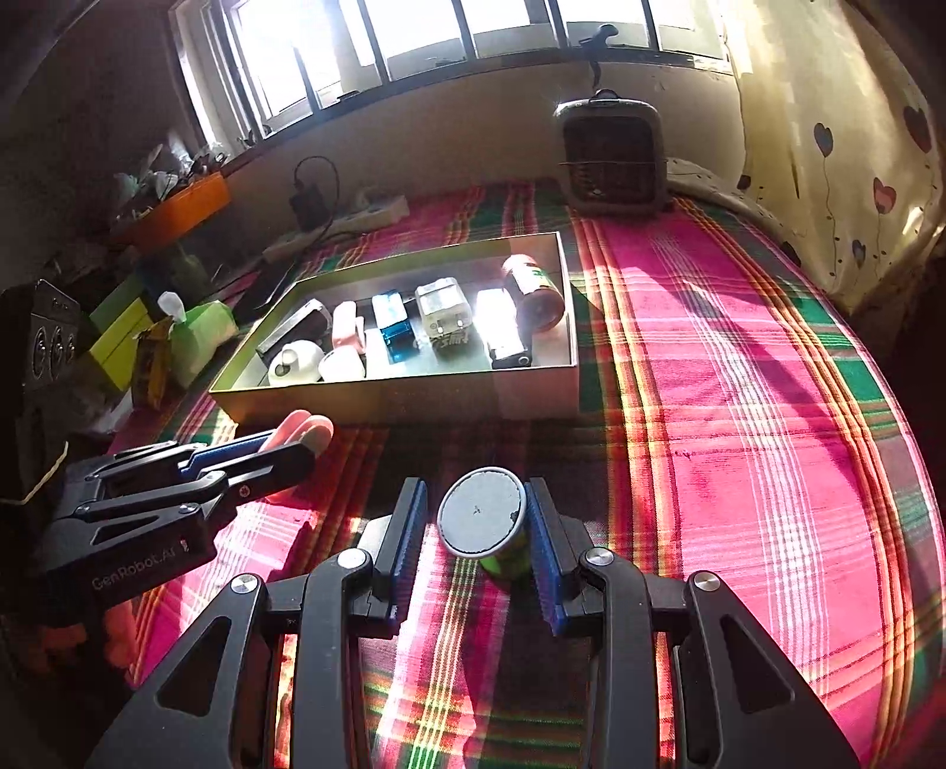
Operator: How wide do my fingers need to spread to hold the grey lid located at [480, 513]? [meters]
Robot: about 0.030 m
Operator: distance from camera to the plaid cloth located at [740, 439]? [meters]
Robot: about 0.139 m
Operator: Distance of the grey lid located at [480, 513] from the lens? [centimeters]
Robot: about 10.3 cm
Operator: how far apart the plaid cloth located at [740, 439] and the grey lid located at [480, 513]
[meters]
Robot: about 0.132 m
